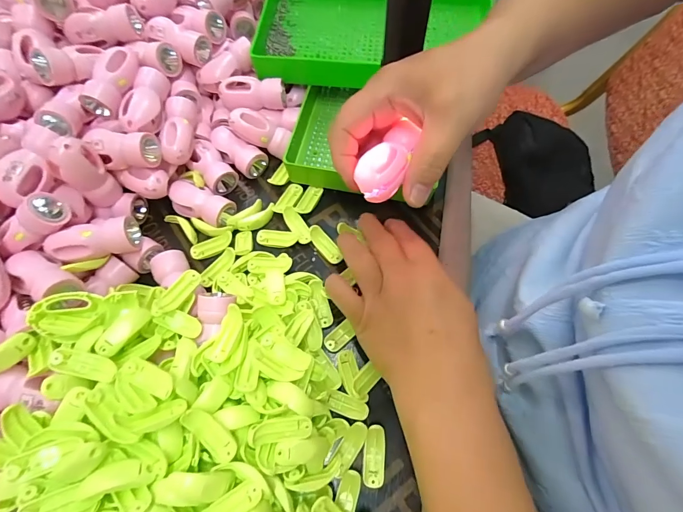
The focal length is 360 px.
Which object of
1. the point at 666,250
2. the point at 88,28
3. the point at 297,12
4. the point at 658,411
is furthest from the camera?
the point at 297,12

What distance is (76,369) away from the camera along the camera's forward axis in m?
0.24

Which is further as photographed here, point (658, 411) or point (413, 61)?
point (413, 61)

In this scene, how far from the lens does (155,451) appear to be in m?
0.22

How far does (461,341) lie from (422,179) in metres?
0.11

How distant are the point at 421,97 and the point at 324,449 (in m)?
0.25

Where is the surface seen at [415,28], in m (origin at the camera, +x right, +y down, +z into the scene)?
(0.058, -0.177, 0.278)

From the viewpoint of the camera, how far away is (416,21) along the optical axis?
273 mm

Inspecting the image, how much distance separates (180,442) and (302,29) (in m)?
0.43

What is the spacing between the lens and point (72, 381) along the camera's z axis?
0.23 metres

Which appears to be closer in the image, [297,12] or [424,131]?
[424,131]

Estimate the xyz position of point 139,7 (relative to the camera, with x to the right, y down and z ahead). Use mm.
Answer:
(-204, -251, 361)

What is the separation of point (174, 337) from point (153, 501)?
0.356 ft

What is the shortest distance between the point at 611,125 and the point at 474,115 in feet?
2.29

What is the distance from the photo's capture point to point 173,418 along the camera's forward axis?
22.5cm

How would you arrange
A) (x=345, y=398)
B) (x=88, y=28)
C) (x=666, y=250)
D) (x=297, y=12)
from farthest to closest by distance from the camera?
(x=297, y=12)
(x=88, y=28)
(x=345, y=398)
(x=666, y=250)

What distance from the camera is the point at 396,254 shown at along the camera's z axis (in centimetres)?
28.3

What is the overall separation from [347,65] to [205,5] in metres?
0.17

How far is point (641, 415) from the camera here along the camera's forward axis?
0.14 metres

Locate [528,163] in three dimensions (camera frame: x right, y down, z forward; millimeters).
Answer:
(352, -174, 671)

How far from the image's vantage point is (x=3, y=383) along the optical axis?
24.4 cm

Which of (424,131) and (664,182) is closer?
(664,182)

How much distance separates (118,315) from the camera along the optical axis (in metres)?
0.27
